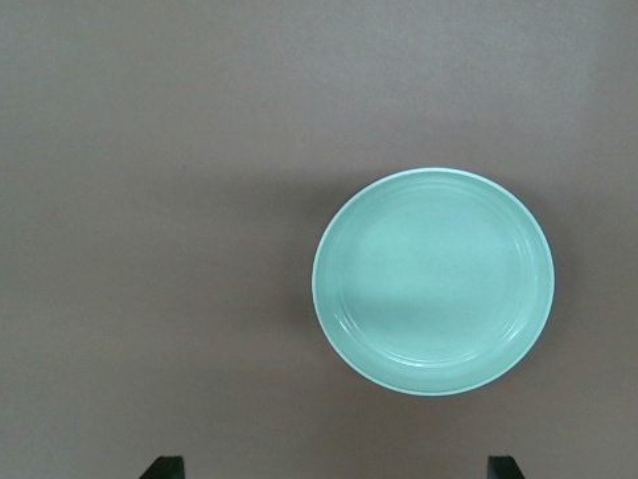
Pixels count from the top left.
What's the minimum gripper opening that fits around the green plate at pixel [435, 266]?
19.6 cm
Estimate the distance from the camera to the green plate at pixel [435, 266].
43.7 cm
